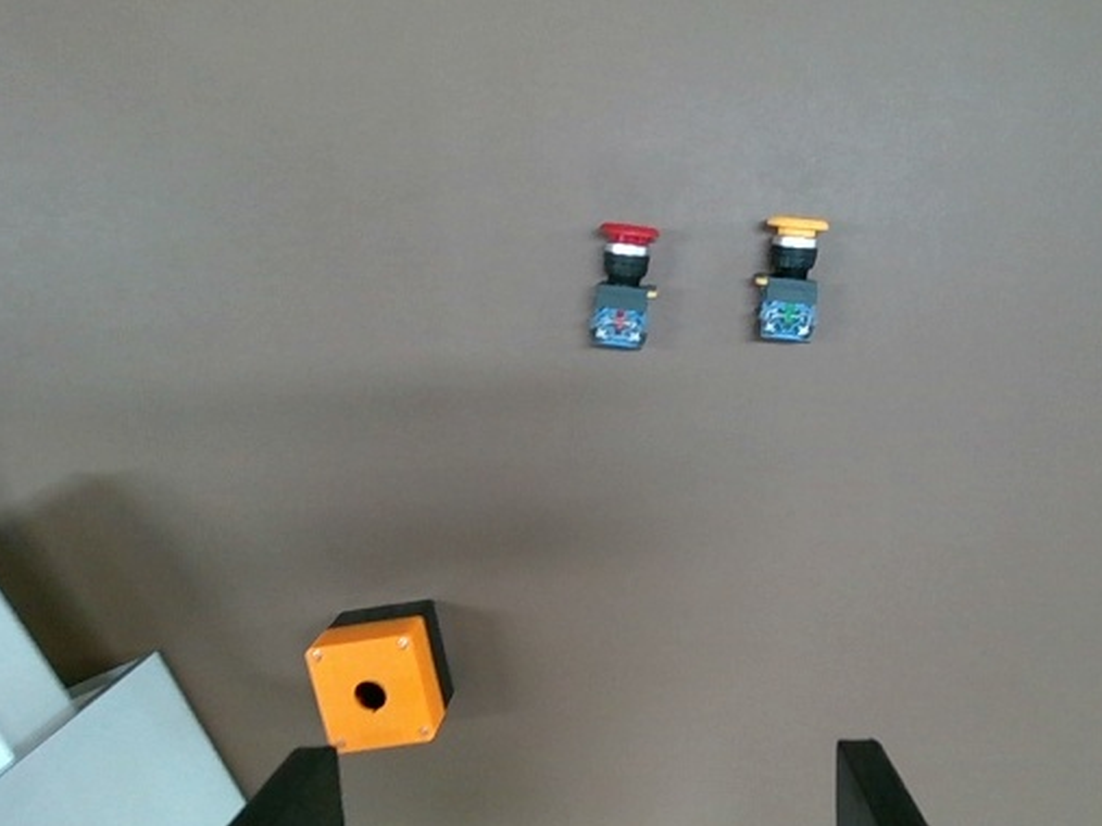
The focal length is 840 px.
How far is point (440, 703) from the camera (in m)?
0.584
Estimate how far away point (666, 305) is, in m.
0.563
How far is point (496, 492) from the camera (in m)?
0.592
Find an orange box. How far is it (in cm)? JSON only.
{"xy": [381, 677], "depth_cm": 55.3}
